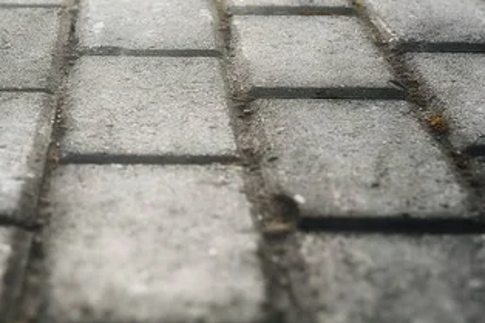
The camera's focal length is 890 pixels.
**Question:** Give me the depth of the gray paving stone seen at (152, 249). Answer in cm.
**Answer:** 40.0

